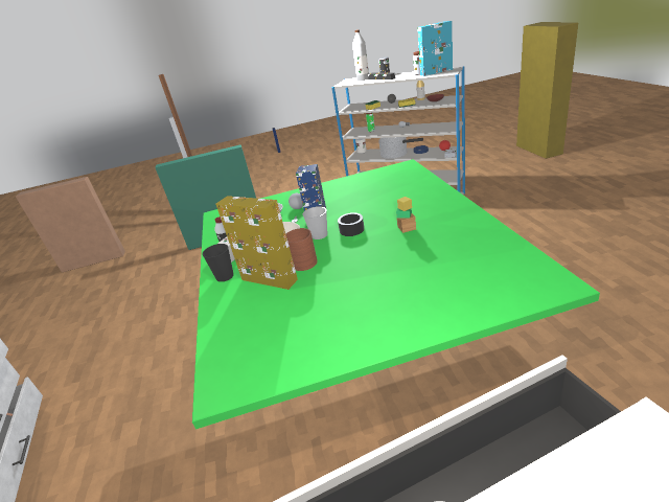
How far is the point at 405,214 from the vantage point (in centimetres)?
148.3

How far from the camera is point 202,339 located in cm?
119.5

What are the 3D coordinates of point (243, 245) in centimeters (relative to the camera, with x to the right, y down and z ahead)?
(-28.6, -1.8, 131.8)

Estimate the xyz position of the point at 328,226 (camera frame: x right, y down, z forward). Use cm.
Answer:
(-2.2, -9.6, 164.7)

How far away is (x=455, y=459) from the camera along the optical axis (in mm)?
838

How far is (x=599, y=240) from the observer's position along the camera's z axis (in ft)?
7.986

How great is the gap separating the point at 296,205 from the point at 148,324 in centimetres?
130.5

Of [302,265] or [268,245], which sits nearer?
[268,245]

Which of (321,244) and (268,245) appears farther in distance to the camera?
(321,244)

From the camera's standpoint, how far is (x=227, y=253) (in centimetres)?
139.7

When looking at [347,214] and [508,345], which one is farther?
[508,345]

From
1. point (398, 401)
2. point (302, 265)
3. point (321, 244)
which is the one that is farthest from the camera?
point (398, 401)

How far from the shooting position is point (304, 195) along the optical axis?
65.43 inches

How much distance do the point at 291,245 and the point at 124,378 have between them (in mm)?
1357

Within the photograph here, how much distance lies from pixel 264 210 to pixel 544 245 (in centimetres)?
192.8

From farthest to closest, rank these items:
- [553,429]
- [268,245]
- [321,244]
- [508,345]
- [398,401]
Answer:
[508,345] → [398,401] → [321,244] → [268,245] → [553,429]

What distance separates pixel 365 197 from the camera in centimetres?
182.0

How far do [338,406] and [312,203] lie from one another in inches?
33.36

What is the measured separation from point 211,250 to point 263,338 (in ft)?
1.428

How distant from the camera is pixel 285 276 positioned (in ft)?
4.288

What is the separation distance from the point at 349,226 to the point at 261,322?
506 mm

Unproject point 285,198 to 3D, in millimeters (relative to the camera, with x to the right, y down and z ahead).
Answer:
(-225, -245, 1956)

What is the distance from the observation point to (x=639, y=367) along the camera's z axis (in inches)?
65.99
